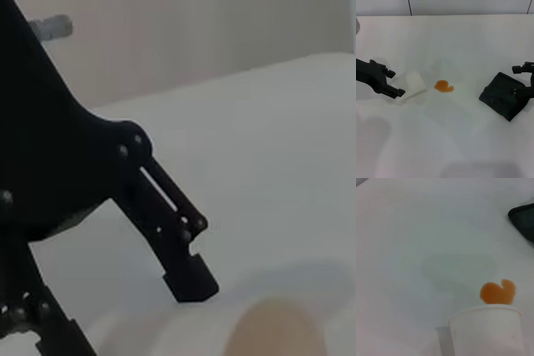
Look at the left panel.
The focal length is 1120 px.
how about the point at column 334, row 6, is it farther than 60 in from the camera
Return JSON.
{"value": false}

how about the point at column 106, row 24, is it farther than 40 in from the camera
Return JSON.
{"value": true}

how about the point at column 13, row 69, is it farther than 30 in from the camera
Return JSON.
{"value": false}

